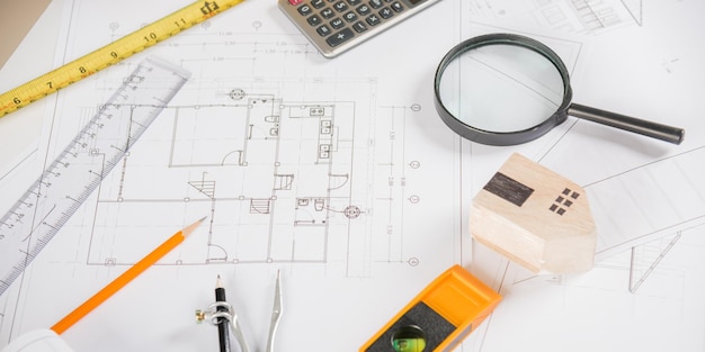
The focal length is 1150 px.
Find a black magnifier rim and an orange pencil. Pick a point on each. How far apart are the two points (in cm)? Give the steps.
Black magnifier rim: pixel (502, 135), depth ≈ 76.6 cm
Orange pencil: pixel (124, 279), depth ≈ 74.9 cm
Offset in the image plane ≈ 26.6 cm
Depth offset = 76.6 − 74.9 = 1.7 cm
Total distance = √(offset in the image plane² + depth offset²) = √(26.6² + 1.7²) = 26.7 cm
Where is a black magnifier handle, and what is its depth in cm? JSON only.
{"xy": [627, 123], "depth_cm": 77.4}
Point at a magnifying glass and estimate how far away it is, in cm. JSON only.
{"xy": [516, 92], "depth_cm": 78.8}
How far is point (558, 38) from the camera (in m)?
0.83
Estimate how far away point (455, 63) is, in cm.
80.9
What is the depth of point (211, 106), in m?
0.82
